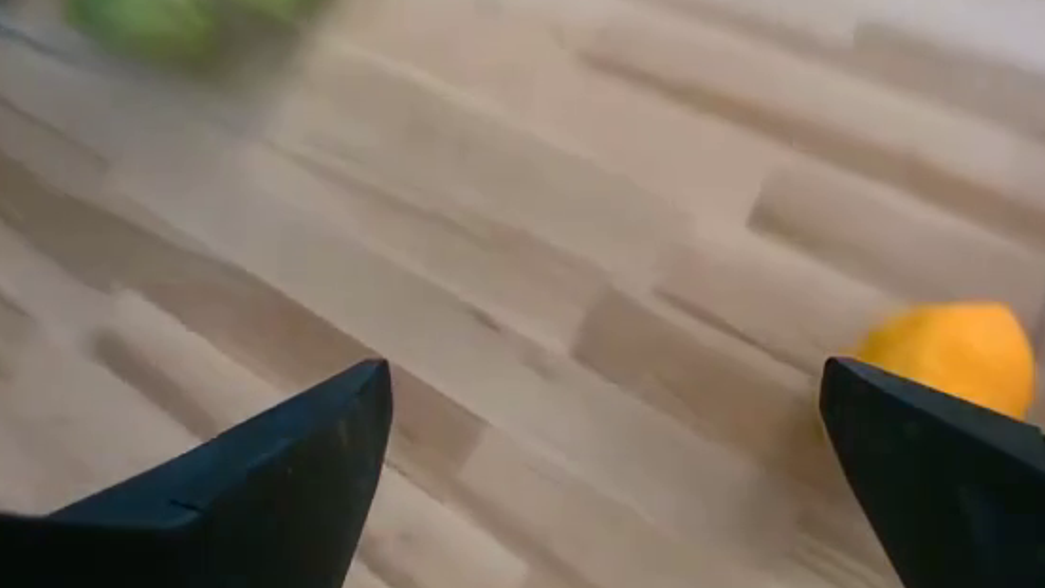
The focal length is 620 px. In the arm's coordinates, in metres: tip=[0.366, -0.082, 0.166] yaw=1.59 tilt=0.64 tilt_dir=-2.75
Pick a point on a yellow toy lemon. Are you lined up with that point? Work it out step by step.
Yellow toy lemon: pixel (953, 346)
Going straight down, the gripper lands at: (686, 411)
Error right in the picture ≈ 0.095 m
Error up in the picture ≈ 0.021 m
Picture right, in the arm's axes = (cos(yaw), sin(yaw)) = (cos(1.59), sin(1.59)) = (-0.019, 1.000)
Picture up, in the arm's axes = (-sin(yaw), cos(yaw)) = (-1.000, -0.019)
Move = error right × picture right + error up × picture up = 0.095 × (-0.019, 1.000) + 0.021 × (-1.000, -0.019) = (-0.023, 0.095) m
Goal = tip + move = (0.366, -0.082) + (-0.023, 0.095) = (0.343, 0.013) m
Length of the move = √((-0.023)² + 0.095²) = 0.098 m
Lined up (within 0.02 m)? 0.098 ≥ 0.02, so no
